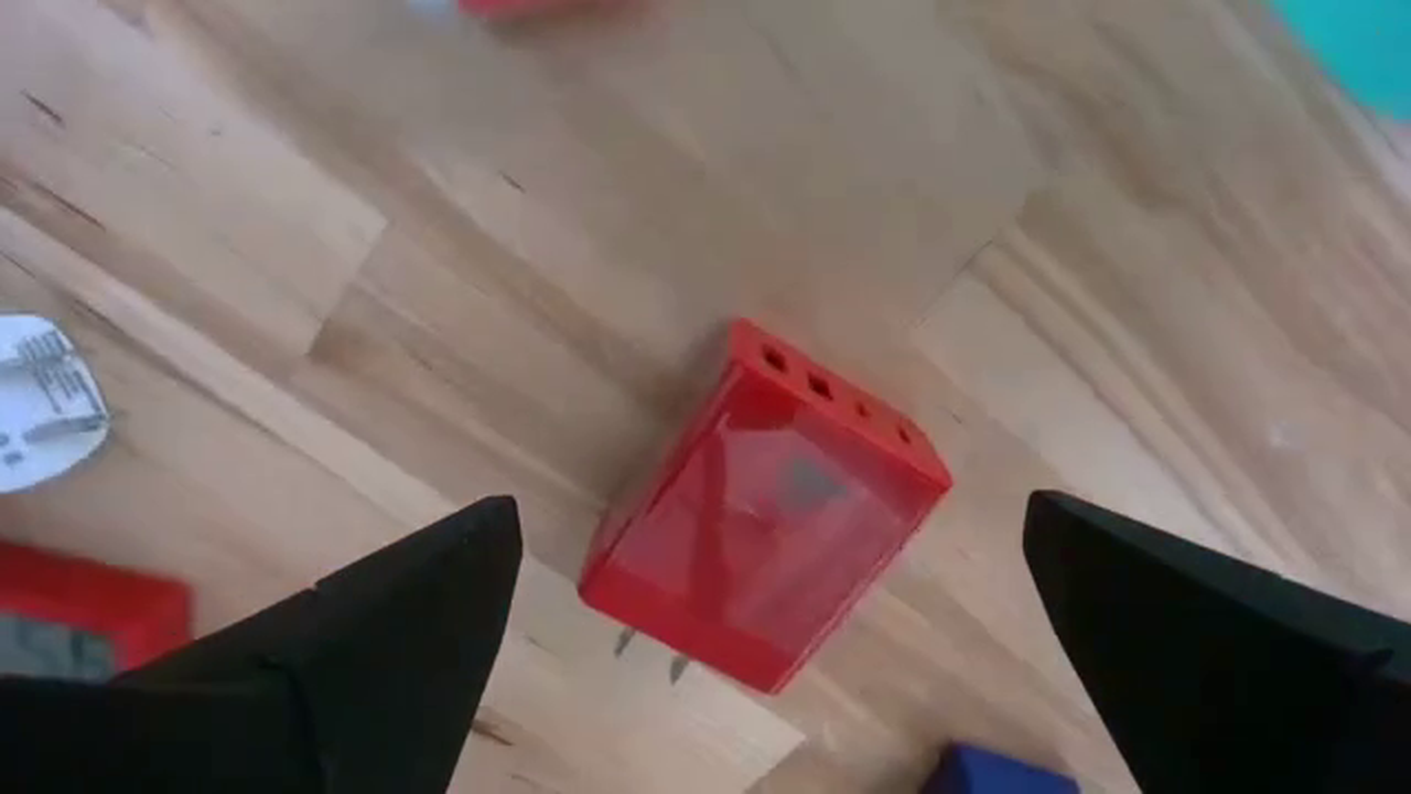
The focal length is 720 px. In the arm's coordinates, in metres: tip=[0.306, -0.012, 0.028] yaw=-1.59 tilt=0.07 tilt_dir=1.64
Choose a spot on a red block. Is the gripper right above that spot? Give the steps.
Red block: at (763, 537)
Going straight down, the gripper lands at: (787, 465)
Gap right in the picture ≈ -0.004 m
Gap up in the picture ≈ -0.014 m
Picture right, in the arm's axes = (cos(yaw), sin(yaw)) = (cos(-1.59), sin(-1.59)) = (-0.019, -1.000)
Picture up, in the arm's axes = (-sin(yaw), cos(yaw)) = (1.000, -0.019)
Move = gap right · picture right + gap up · picture up = -0.004 · (-0.019, -1.000) + (-0.014) · (1.000, -0.019) = (-0.014, 0.004) m
New position = tip + move = (0.306, -0.012) + (-0.014, 0.004) = (0.292, -0.008) m
Length of the move = √((-0.014)² + 0.004²) = 0.015 m
Lined up (within 0.02 m)? 0.015 < 0.02, so yes
